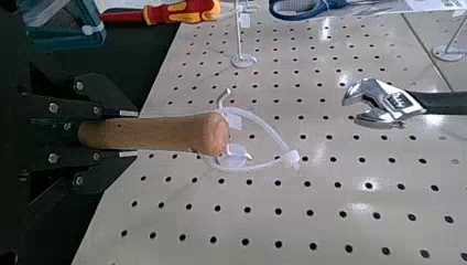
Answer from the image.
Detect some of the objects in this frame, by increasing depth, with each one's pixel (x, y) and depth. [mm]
adjustable wrench: [391, 106]; 172 mm
metal pegboard hook: [245, 154]; 261 mm
metal pegboard hook: [448, 53]; 331 mm
metal pegboard hook: [240, 60]; 368 mm

